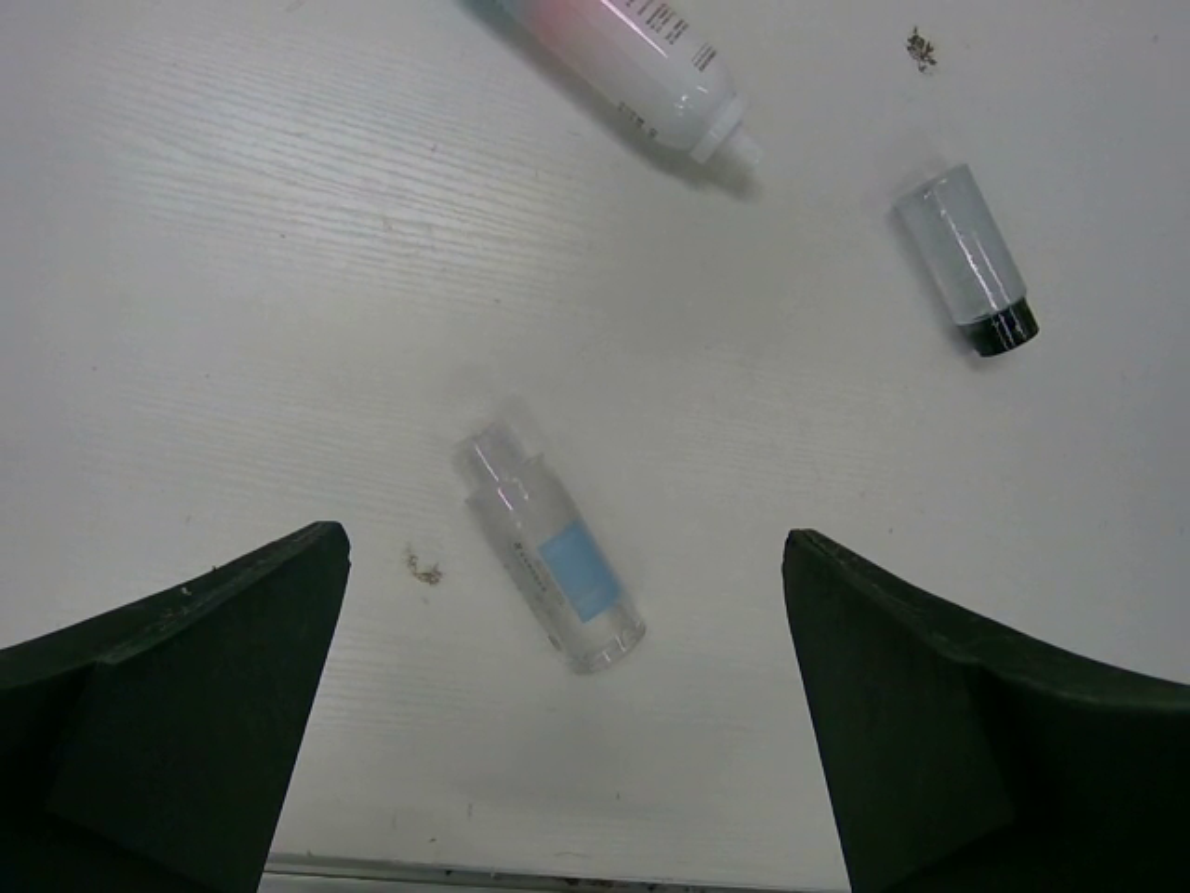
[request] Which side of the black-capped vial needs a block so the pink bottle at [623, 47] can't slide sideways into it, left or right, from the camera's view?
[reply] Left
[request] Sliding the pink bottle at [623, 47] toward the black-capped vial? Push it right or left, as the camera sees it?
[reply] Right
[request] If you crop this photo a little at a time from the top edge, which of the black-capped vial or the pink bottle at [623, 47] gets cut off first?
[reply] The pink bottle
